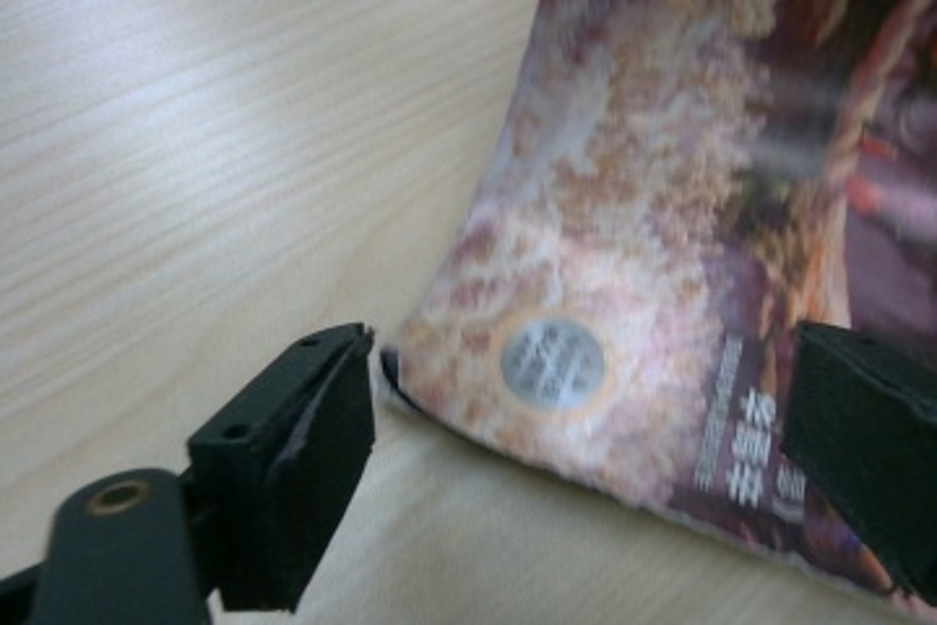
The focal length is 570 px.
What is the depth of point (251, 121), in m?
0.180
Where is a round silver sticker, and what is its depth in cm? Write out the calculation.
Location: (553, 358)
Edges: (519, 397), (588, 329)
Span in pixels = √((588 − 519)² + (397 − 329)²) = 97 px
Physical span ≈ 2.4 cm
Distance = focal length × physical span ÷ span in pixels = 570 × 2.4 ÷ 97 = 14.1 cm
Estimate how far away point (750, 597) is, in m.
0.111
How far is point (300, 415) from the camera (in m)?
0.073
